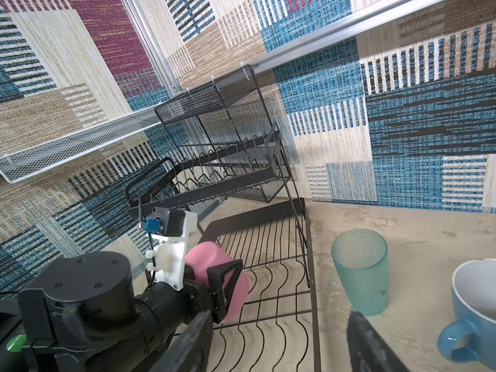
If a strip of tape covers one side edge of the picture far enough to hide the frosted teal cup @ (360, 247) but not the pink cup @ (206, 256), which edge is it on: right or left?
Right.
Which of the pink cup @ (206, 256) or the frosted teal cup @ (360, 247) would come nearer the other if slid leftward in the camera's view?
The frosted teal cup.
